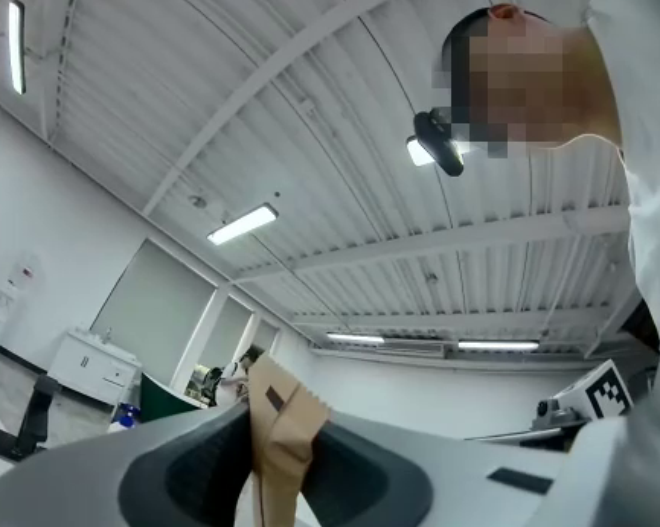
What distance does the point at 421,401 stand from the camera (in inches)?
166.84

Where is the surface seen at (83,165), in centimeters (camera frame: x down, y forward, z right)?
(-160.3, 201.1, -331.3)

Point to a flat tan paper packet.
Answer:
[281,462]

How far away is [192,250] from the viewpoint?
337.8 cm

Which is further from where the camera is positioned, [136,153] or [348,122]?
[136,153]

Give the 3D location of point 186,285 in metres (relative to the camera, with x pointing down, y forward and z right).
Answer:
(0.339, 3.505, -2.493)

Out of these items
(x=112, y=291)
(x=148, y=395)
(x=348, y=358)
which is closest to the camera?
(x=148, y=395)

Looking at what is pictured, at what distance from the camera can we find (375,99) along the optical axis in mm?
1542

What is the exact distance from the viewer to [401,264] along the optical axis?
2.96 m

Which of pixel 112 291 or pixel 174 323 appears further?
pixel 174 323

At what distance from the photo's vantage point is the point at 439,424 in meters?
3.84

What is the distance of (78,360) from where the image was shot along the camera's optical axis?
147.7cm

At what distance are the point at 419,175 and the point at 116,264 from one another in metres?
3.99

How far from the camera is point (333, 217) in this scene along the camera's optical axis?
2.56 meters

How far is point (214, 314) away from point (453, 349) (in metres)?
4.97

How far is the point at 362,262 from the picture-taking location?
276.5 cm

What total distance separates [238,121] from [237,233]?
120.6 cm

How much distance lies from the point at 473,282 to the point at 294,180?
2.49 metres
